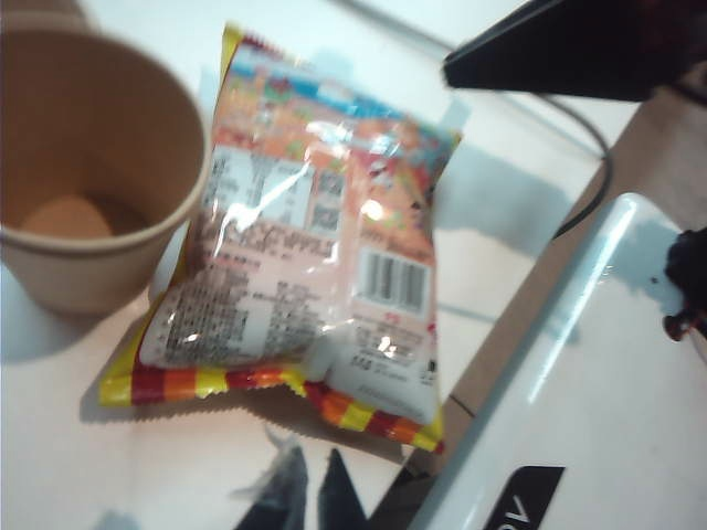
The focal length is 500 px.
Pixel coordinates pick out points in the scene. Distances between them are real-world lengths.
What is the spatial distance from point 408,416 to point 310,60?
9.26 inches

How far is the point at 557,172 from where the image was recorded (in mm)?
387

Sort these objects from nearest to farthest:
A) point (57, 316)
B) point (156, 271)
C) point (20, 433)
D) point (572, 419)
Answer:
1. point (20, 433)
2. point (57, 316)
3. point (156, 271)
4. point (572, 419)

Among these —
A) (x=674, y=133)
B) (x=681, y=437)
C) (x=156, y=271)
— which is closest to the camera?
(x=156, y=271)

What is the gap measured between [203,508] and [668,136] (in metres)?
2.296

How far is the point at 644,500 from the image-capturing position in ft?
0.967

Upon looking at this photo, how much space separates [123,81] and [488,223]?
23.6 cm

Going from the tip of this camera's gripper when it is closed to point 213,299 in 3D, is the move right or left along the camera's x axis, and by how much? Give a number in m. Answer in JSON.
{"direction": "left", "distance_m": 0.046}

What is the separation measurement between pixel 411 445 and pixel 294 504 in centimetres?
14.9

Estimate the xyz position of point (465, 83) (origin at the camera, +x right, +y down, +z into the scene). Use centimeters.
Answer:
(4.6, -8.3, 22.7)

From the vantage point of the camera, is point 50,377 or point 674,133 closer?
point 50,377

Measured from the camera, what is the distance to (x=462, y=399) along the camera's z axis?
0.278m

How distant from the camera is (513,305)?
1.026ft

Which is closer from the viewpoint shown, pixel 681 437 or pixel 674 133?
pixel 681 437

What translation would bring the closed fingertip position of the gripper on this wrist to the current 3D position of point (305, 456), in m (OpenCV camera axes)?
(-0.017, 0.048, 0.133)

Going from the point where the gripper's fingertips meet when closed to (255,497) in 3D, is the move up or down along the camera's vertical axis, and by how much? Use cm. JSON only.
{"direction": "down", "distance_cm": 5.9}

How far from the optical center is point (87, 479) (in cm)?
19.1

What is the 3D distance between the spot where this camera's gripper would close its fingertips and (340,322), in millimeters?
104

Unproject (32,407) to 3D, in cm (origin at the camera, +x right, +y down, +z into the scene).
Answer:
(-12.7, 5.4, 19.3)

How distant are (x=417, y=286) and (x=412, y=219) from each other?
1.27 inches

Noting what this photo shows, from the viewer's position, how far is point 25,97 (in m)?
0.163

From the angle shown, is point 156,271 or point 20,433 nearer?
point 20,433

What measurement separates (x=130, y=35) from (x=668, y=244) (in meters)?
0.417

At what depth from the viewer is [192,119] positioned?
163mm

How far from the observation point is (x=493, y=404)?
287mm

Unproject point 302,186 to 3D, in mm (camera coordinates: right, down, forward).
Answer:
(-26, -35, 216)

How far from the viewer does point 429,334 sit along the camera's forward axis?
22.1 cm
